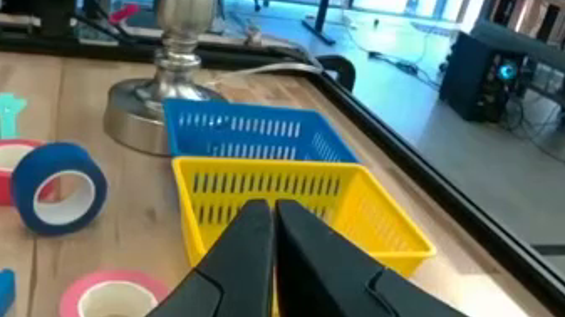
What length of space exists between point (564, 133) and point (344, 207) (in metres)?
3.683

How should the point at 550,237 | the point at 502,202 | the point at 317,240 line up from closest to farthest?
the point at 317,240 < the point at 550,237 < the point at 502,202

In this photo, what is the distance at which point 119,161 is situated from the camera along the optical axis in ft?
1.568

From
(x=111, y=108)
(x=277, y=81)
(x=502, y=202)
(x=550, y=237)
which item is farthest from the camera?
(x=502, y=202)

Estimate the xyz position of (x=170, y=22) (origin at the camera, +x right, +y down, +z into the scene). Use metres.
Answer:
(-0.106, -0.127, 0.500)

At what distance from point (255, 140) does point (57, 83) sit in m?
0.260

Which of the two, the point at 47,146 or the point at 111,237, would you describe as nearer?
the point at 47,146

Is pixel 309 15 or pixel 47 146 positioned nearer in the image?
pixel 47 146

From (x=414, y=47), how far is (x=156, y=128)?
14.219ft

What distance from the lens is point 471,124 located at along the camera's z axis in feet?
11.924

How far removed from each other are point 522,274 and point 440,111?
11.288 feet

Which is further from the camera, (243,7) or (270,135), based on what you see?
(243,7)

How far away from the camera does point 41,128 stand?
50.4 centimetres

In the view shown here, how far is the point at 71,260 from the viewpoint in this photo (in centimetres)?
35.0

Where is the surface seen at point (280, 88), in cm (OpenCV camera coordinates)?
(-0.4, -9.7, 75.5)

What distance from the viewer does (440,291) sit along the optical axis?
41.5 cm

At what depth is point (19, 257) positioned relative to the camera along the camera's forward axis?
34.0 cm

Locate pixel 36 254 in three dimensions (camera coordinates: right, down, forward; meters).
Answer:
(-0.162, 0.063, 0.347)

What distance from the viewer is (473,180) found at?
9.446ft

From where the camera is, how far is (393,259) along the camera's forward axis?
33.8 centimetres

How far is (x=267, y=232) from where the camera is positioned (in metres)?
0.092

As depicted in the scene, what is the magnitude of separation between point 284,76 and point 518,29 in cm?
351.0

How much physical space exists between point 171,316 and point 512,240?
0.461 meters
